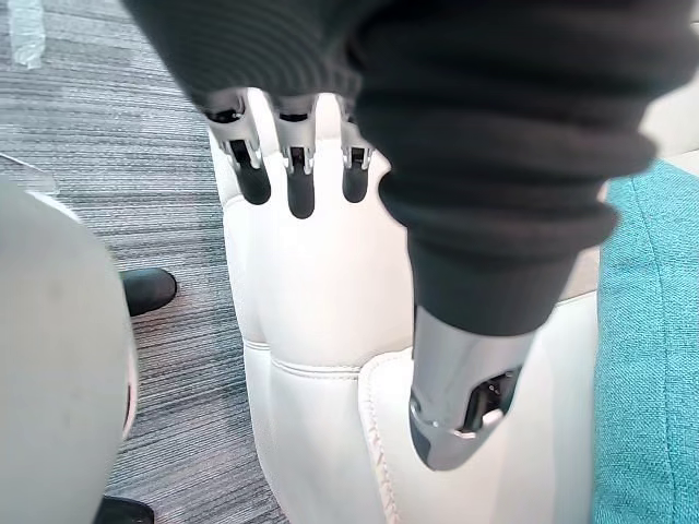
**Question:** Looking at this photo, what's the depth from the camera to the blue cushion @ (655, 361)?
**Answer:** 22.6 centimeters.

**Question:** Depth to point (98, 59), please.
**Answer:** 53.7 centimeters.

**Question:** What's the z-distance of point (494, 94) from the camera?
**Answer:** 4.7 centimeters.

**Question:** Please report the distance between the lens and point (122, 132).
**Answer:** 54.1 centimeters.

